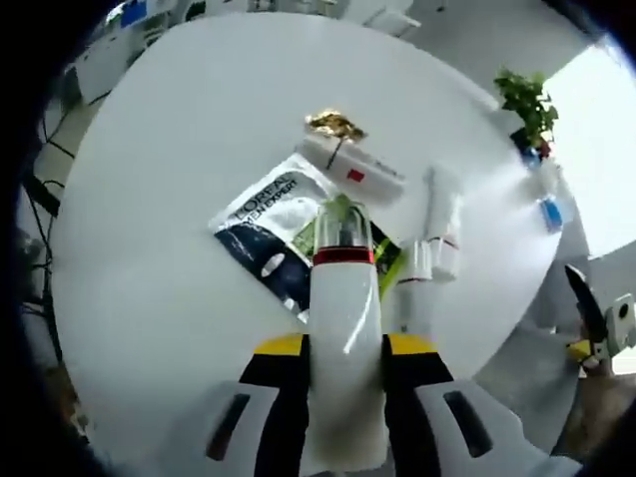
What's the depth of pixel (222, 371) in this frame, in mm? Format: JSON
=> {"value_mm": 135}
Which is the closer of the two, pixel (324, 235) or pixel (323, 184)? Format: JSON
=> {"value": "pixel (324, 235)"}
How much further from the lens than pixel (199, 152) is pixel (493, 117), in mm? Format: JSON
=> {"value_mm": 445}
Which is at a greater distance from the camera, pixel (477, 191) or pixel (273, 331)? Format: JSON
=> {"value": "pixel (477, 191)"}
